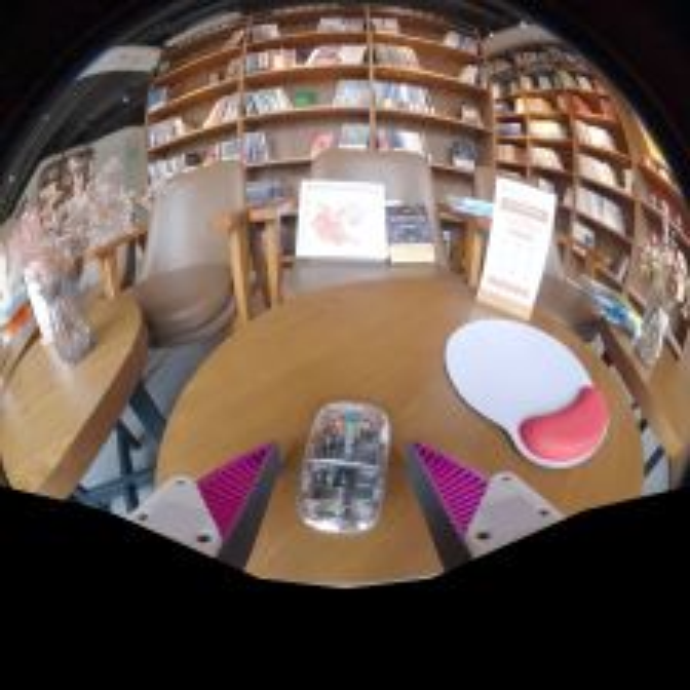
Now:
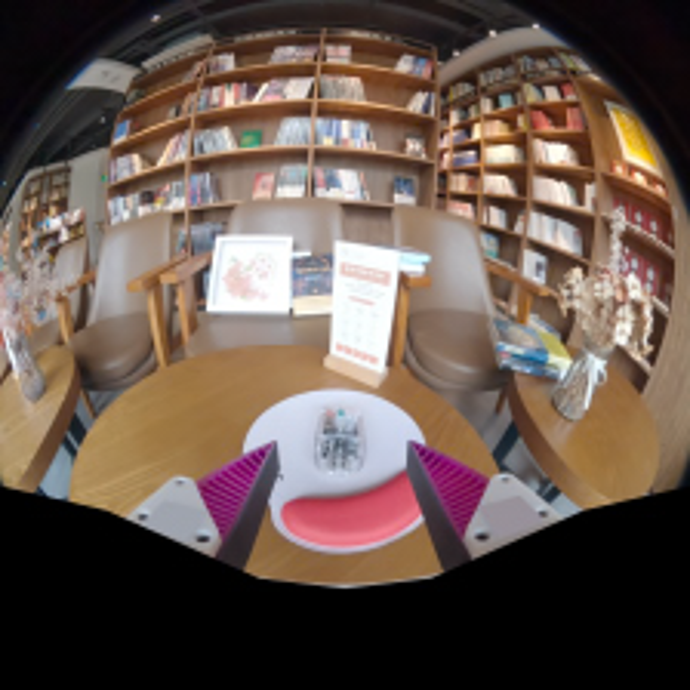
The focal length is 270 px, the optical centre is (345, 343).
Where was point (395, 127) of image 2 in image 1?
[449, 96]
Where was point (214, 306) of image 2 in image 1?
[303, 250]
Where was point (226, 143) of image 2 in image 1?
[280, 103]
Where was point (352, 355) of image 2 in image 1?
[503, 289]
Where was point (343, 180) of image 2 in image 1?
[405, 140]
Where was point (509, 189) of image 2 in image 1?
[556, 163]
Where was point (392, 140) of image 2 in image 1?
[448, 107]
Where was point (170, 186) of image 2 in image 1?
[220, 146]
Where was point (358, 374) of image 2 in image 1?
[510, 306]
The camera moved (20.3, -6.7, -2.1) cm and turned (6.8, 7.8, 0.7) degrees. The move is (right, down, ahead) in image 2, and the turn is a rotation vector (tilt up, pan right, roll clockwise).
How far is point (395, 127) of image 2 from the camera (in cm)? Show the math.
Match in image 1: (449, 96)
Lens distortion: too large to triangulate
Depth by eye ≈ 159.1 cm
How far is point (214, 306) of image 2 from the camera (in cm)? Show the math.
Match in image 1: (303, 250)
Lens distortion: too large to triangulate
Depth by eye ≈ 85.4 cm
